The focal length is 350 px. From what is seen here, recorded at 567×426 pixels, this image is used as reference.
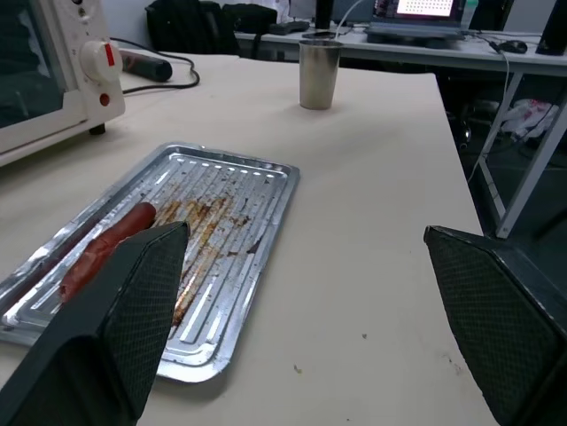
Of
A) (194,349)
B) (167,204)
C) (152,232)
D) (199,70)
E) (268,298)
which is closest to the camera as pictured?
(152,232)

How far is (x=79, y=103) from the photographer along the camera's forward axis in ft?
1.12

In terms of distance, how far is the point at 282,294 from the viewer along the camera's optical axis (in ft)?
0.68

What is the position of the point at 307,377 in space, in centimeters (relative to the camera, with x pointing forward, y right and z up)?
(16.4, 1.2, -7.7)

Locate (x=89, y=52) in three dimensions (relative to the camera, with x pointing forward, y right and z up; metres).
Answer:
(0.329, -0.186, 0.157)

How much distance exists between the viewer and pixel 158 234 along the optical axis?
3.30 inches

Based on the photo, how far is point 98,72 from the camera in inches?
13.35

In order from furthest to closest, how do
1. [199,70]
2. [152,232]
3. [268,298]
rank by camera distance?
[199,70] > [268,298] > [152,232]

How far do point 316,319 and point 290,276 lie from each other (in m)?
0.04

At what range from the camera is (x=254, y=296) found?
20.5 centimetres

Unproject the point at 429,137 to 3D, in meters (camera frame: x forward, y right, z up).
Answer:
(0.432, 0.185, 0.098)

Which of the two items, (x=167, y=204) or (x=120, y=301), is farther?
(x=167, y=204)

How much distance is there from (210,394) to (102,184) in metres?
0.23

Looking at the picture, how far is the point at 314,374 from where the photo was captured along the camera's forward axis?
0.17 meters

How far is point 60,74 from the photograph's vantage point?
31.9 cm

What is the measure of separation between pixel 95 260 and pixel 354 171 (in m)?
0.24

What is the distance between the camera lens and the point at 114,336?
5.9 centimetres

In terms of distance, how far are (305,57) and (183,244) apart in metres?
0.45

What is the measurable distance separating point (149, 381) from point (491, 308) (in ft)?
0.24

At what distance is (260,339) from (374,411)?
2.50 inches

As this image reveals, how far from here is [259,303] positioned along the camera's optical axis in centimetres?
20.1

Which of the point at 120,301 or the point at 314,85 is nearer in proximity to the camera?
the point at 120,301

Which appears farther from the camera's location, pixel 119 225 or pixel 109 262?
pixel 119 225
